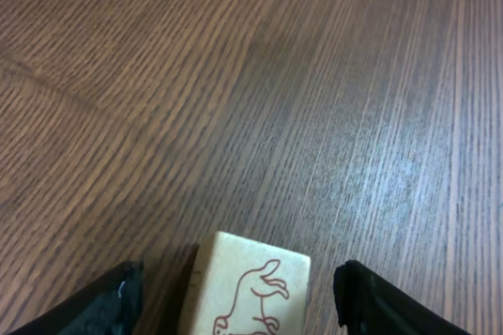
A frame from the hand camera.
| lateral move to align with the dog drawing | right: 0.005 m |
